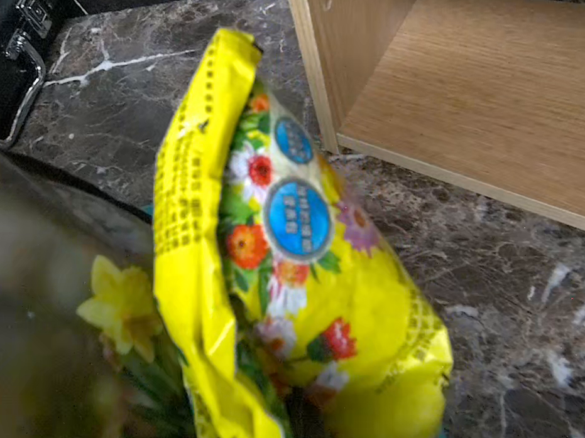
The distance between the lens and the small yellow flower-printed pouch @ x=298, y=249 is 8.6 cm.
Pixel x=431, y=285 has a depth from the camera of 24.2 cm.
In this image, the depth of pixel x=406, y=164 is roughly 26.7 cm.
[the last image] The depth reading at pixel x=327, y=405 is 9.3 cm.
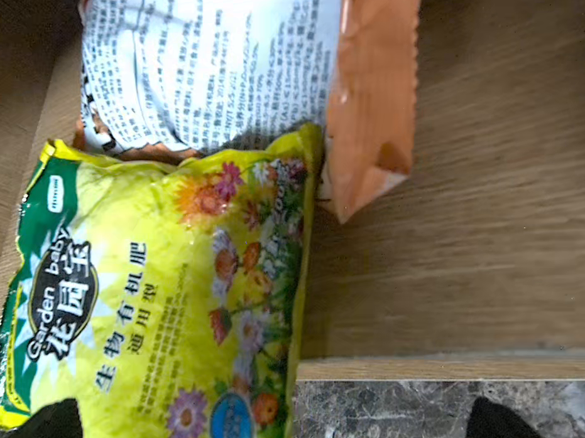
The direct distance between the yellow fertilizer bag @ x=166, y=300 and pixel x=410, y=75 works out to 8.6 cm.
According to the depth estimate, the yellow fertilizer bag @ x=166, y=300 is 12.2 cm from the camera.
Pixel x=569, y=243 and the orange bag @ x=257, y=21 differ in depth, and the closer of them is pixel x=569, y=243.
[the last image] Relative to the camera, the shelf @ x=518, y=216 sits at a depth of 10.5 cm.
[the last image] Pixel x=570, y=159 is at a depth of 10.2 cm.
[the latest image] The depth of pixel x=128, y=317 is 12.6 cm.
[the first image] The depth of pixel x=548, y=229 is 24.2 cm.
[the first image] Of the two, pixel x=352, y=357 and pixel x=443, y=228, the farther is pixel x=443, y=228.
